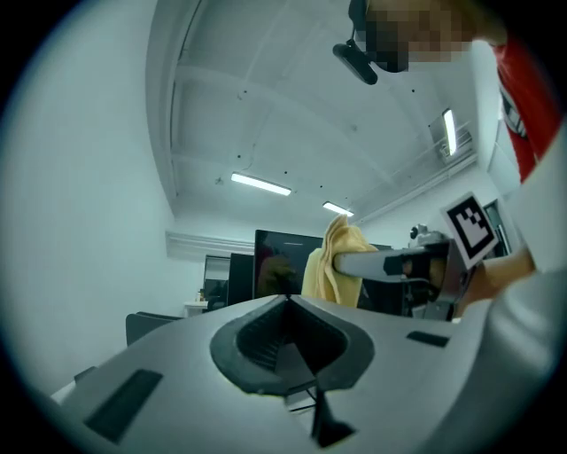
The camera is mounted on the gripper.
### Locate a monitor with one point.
x=279, y=262

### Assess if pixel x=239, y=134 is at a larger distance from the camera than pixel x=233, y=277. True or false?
True

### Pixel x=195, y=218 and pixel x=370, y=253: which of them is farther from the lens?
The farther one is pixel x=195, y=218.

